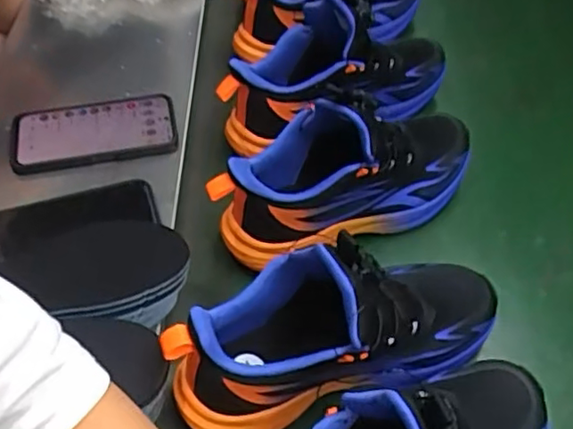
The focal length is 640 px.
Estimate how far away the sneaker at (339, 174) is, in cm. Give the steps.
Opposite edges: (211, 199), (469, 131)
Physical span parallel to the image plane ~ 23.8 cm
Span in pixels = sqrt((469 - 211)**2 + (199 - 131)**2) = 267 px
Depth = focal length * physical span / span in pixels = 640 * 23.8 / 267 = 57.0 cm
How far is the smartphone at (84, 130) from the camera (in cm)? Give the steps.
Opposite edges: (10, 146), (175, 120)
Physical span parallel to the image plane ~ 17.1 cm
Span in pixels = sqrt((175 - 10)**2 + (146 - 120)**2) = 167 px
Depth = focal length * physical span / span in pixels = 640 * 17.1 / 167 = 65.5 cm
